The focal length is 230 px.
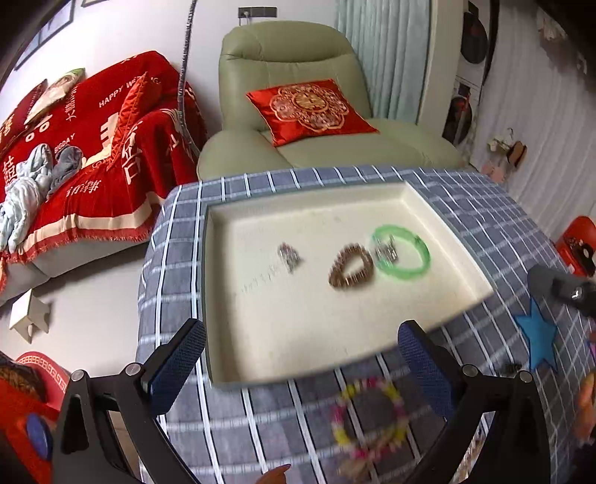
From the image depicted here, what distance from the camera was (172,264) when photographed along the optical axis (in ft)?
0.771

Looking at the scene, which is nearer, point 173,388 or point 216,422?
point 173,388

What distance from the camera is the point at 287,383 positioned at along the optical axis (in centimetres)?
16.4

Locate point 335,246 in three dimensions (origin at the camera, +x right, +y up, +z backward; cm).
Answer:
(4.0, 0.9, -26.0)

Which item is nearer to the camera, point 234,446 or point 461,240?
point 234,446

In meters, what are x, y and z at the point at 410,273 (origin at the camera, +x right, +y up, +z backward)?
(0.117, -0.020, -0.225)

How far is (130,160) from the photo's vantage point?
0.522 meters

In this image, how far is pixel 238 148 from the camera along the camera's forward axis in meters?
0.596

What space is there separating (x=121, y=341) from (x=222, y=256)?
856 millimetres

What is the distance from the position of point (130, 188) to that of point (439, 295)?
81.2cm

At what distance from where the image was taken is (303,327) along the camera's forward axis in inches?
7.66

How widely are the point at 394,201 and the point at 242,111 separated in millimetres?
853

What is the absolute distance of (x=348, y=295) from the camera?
216 millimetres

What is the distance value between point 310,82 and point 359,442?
1137 mm

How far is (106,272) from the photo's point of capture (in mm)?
867

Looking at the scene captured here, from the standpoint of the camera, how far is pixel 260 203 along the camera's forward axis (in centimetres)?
28.0

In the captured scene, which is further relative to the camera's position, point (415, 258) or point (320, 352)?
point (415, 258)

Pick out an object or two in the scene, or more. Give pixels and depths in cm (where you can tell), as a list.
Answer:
- red sofa [93, 156]
- red cushion [309, 108]: 73.7 cm
- cream tray [261, 346]: 18.2 cm
- brown coil hair tie [351, 265]
- blue star sticker [538, 335]
- green bangle [401, 254]
